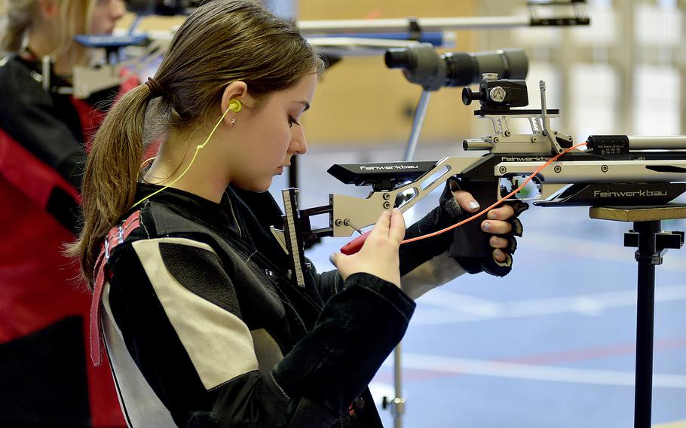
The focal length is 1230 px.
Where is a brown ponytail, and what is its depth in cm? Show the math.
Location: (111, 175)
Edge pixels: (84, 277), (138, 86)
Size in pixels = sqrt((138 - 84)^2 + (277 - 86)^2) = 198 px
Actual size: about 23.3 cm
Depth = focal length * actual size / size in pixels = 1230 * 23.3 / 198 = 144.7 cm
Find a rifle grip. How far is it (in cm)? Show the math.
Location: (472, 229)
Edge pixels: (467, 258), (484, 180)
Size in pixels = sqrt((484 - 467)^2 + (258 - 180)^2) = 80 px
Actual size: about 10.3 cm
Depth = focal length * actual size / size in pixels = 1230 * 10.3 / 80 = 158.4 cm
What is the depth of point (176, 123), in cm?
145.5
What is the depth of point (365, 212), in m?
1.55
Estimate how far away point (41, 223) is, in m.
2.05
